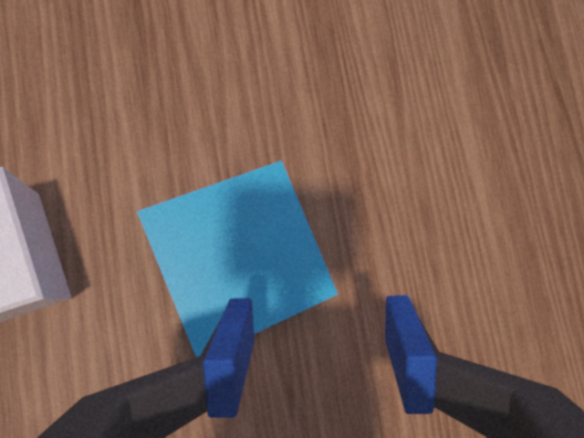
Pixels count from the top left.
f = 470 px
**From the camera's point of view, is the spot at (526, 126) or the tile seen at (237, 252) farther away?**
the spot at (526, 126)

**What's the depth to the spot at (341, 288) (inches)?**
about 8.7 inches

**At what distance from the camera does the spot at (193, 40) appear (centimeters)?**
about 22.5 centimeters

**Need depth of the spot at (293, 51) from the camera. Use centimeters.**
about 23.6 centimeters

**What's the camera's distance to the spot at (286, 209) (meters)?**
about 0.215 meters

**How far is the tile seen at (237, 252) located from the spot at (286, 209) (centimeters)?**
about 2.9 centimeters

